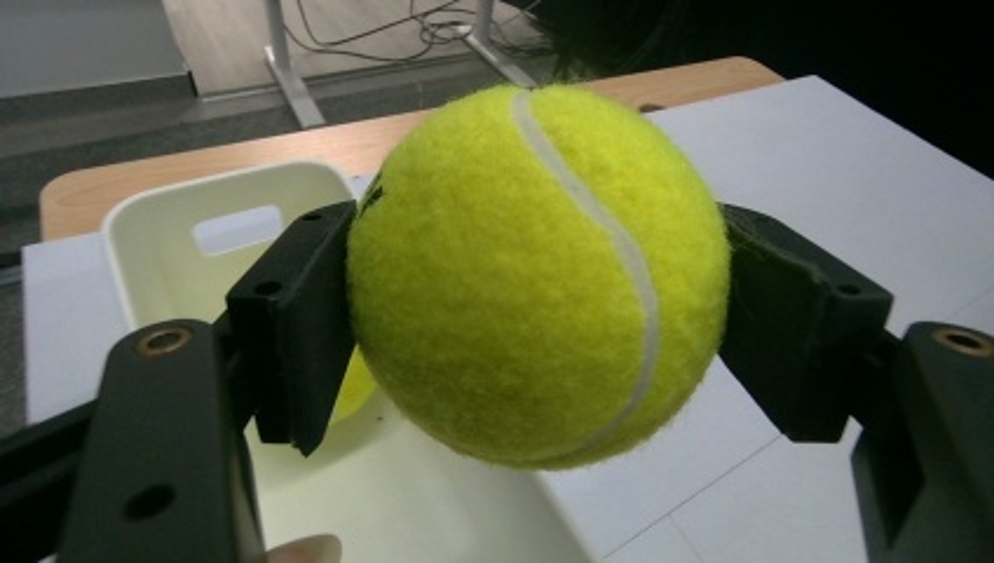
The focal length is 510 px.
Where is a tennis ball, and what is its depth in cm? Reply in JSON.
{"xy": [540, 245], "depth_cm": 7.3}
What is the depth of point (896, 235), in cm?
43.9
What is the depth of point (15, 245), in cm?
112.6
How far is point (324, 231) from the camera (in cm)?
9.4
